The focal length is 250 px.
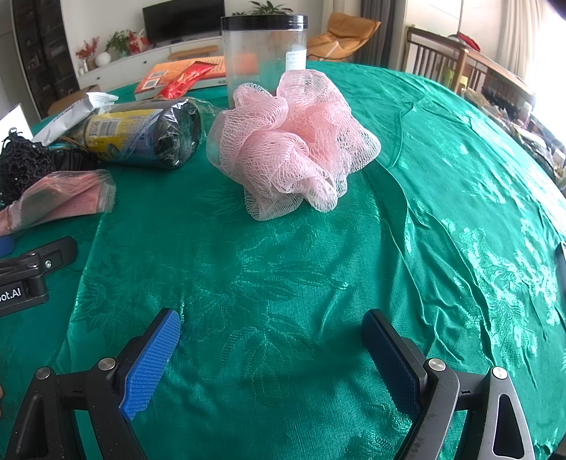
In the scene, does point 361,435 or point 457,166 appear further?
point 457,166

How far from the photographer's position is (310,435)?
0.079 metres

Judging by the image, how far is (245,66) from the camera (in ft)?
0.646

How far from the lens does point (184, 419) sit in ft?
0.263

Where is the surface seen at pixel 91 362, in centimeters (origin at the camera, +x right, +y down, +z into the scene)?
(-10.0, 6.9, 8.9)

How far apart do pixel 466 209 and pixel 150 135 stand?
0.259m

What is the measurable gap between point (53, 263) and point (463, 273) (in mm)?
265

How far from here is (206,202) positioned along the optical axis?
0.545 feet

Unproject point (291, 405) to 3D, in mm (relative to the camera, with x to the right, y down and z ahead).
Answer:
(5, 74, 88)

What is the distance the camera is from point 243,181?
130mm

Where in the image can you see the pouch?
(23, 169)

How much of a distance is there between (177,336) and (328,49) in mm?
1889

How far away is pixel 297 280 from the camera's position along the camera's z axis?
0.129 metres

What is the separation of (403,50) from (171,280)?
2.597 m

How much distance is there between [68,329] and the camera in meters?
0.098

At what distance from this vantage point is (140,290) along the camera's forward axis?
121mm

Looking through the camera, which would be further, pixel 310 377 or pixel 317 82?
pixel 317 82

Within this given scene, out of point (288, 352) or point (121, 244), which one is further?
point (121, 244)
